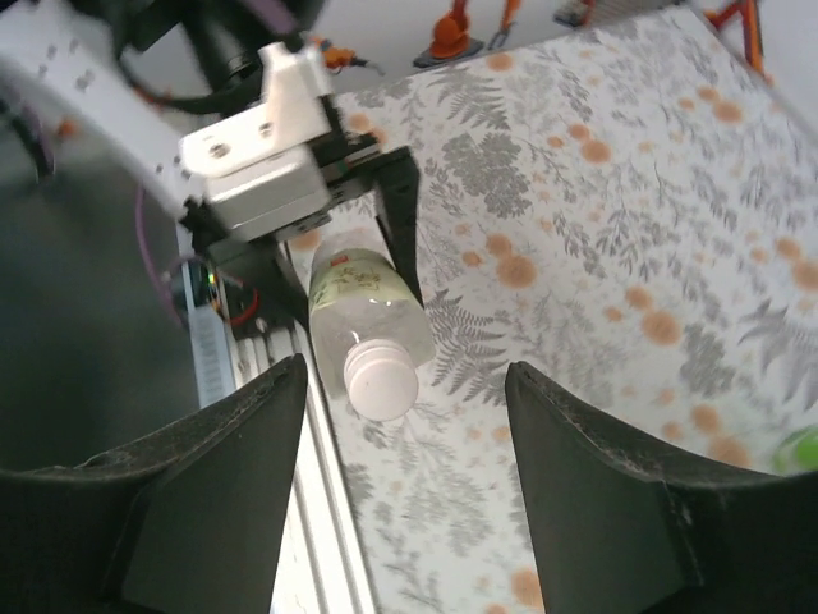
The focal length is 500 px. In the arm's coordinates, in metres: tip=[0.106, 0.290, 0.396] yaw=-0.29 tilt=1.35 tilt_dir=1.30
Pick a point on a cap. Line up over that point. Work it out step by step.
Cap: pixel (381, 385)
Going straight down, the gripper lands at: (433, 507)
Offset right in the picture ≈ -0.014 m
Offset up in the picture ≈ 0.015 m
Picture right, in the arm's axes = (cos(yaw), sin(yaw)) = (cos(-0.29), sin(-0.29)) = (0.958, -0.286)
Picture up, in the arm's axes = (-sin(yaw), cos(yaw)) = (0.286, 0.958)
Move = offset right · picture right + offset up · picture up = -0.014 · (0.958, -0.286) + 0.015 · (0.286, 0.958) = (-0.009, 0.018) m
Target = tip + move = (0.106, 0.290) + (-0.009, 0.018) = (0.097, 0.308) m
Distance to move = √((-0.009)² + 0.018²) = 0.02012 m
Lined up before the move (within 0.02 m)? 0.02012 ≥ 0.02, so no
